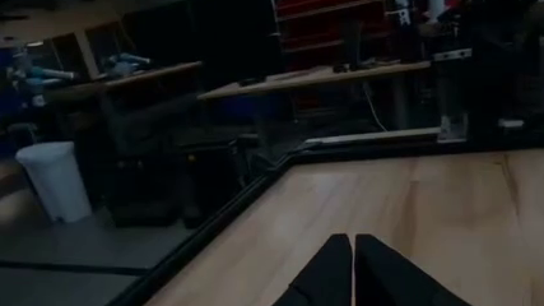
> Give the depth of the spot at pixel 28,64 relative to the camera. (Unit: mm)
About 4072 mm from the camera.
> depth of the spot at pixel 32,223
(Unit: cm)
Its depth is about 369.8 cm.
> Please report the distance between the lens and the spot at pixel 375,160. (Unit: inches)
About 29.6 in from the camera.
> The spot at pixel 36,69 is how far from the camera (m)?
Close to 3.918 m.
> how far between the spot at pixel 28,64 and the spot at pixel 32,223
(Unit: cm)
About 145.9 cm apart.
